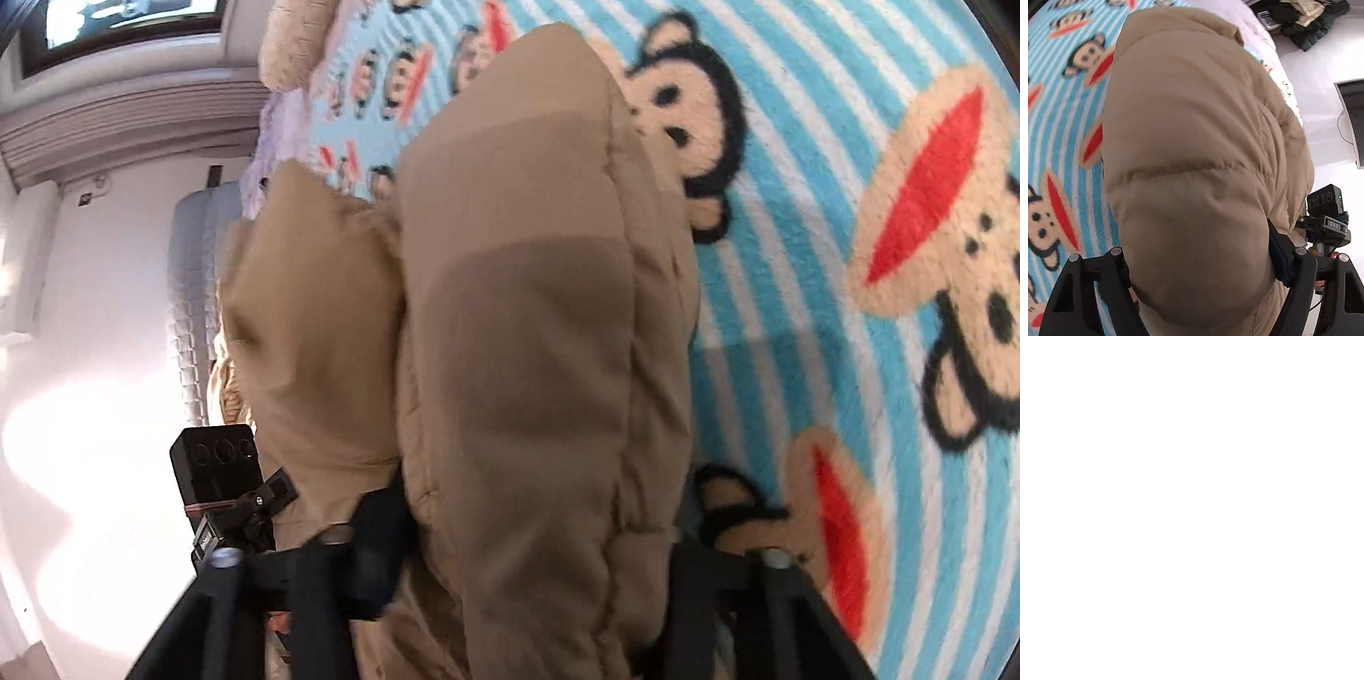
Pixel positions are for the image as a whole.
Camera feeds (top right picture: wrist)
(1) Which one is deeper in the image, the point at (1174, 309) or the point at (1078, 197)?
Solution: point at (1078, 197)
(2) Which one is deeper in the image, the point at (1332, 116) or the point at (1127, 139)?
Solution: point at (1332, 116)
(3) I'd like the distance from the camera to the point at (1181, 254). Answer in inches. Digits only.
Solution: 2.2
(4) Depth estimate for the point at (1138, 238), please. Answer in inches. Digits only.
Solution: 2.4
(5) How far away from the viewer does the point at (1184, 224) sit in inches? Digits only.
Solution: 2.4
